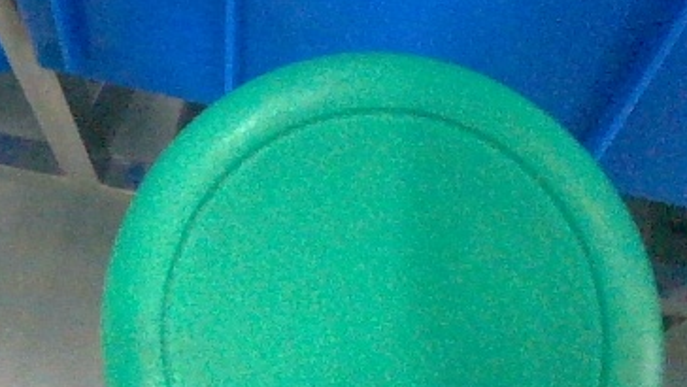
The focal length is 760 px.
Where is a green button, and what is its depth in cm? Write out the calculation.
Pixel: (384, 323)
Endpoints: (106, 297), (655, 297)
Span in pixels = 655 - 106 = 549 px
Real span ≈ 4.7 cm
Depth = focal length × real span / span in pixels = 760 × 4.7 / 549 = 6.5 cm
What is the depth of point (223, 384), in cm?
6.3
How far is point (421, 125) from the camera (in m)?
0.066
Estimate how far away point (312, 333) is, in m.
0.065
